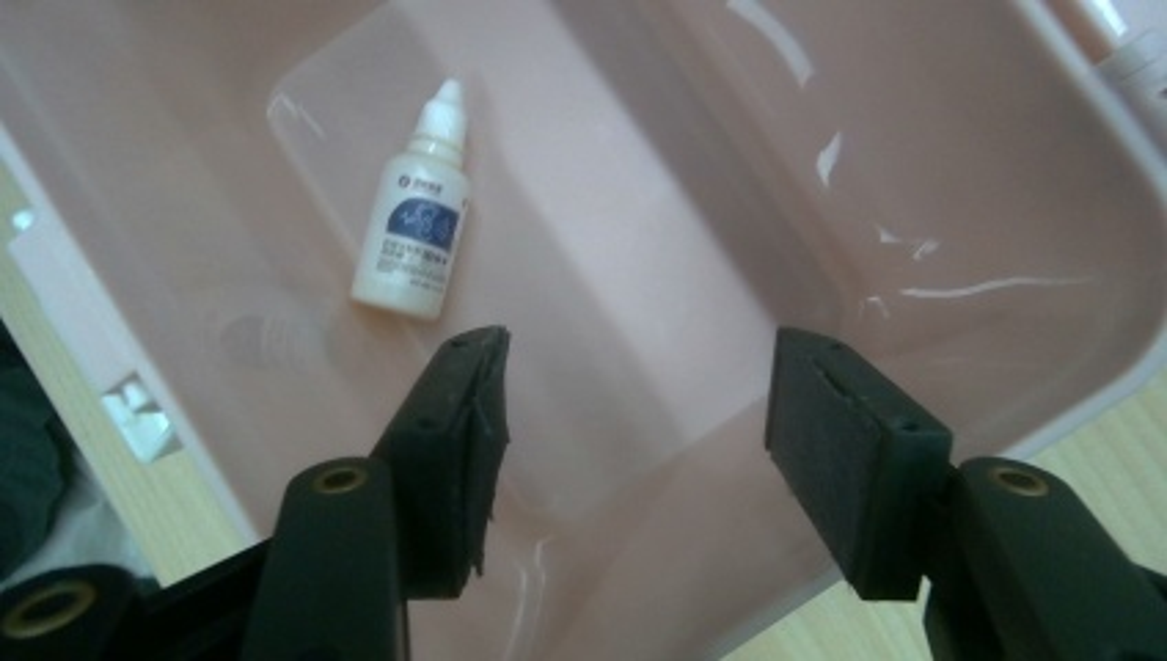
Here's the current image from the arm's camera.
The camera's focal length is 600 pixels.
How wide do my fingers need to spread to hold the small white bottle at pixel (422, 194)? Give it in cm. Just the number. Answer: 2.8
Estimate the physical length of the small white bottle at pixel (422, 194) from the picture. Give it in cm. Just the number. Answer: 8.2
How far away from the viewer does the small white bottle at pixel (422, 194) sit? Give it in cm. Just the number. Answer: 18.9
